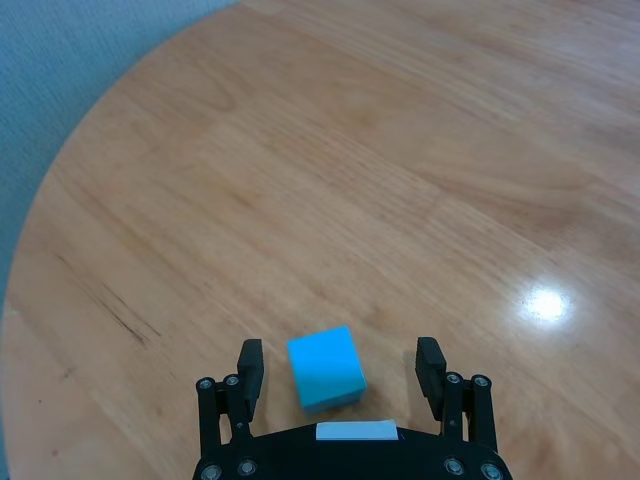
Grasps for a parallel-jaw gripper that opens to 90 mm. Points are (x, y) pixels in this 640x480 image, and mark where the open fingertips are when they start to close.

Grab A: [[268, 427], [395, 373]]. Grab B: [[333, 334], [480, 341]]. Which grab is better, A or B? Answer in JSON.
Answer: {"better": "A", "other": "finger_hits_object"}

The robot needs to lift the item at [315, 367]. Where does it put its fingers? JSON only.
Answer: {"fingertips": [[274, 390], [374, 360]]}

